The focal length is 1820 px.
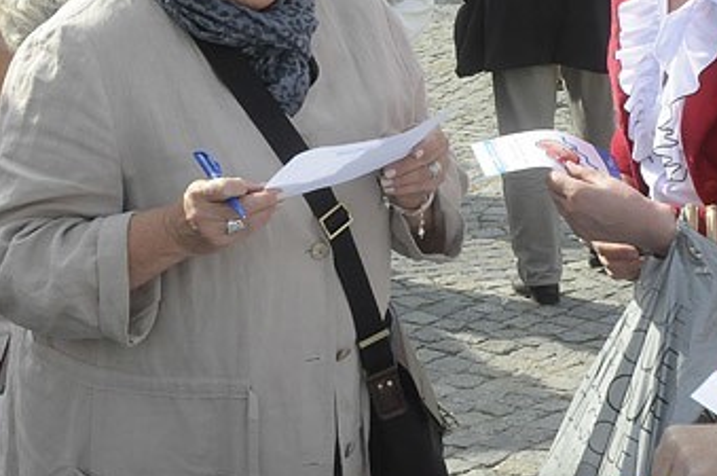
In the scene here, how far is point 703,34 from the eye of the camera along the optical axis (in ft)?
9.69

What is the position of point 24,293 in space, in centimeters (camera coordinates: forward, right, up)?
(259, -47, -8)

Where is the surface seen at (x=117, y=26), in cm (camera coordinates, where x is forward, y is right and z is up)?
(263, -35, 30)

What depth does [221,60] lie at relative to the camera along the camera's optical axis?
2.65 metres

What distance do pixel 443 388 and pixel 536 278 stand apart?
40.3 inches

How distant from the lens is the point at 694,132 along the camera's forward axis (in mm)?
2976

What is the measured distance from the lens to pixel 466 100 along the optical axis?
11330mm

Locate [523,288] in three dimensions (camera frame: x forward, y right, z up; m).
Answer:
(7.46, 0.68, -0.21)

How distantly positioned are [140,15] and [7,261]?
40cm

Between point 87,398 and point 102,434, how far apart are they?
0.19 ft

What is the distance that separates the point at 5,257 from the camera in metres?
2.64

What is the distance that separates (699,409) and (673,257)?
248 millimetres

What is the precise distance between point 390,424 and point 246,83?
0.56m

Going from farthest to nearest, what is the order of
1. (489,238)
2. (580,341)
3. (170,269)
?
(489,238), (580,341), (170,269)

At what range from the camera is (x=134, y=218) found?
2.55 meters

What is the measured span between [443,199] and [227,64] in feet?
1.59

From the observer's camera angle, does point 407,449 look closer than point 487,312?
Yes

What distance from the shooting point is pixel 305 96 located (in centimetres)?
275

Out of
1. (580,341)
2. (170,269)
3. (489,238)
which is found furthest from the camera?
(489,238)

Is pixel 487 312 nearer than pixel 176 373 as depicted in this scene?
No

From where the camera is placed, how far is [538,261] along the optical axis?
7.28 meters

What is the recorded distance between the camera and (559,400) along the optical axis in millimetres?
6258

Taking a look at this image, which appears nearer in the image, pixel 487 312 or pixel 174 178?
pixel 174 178
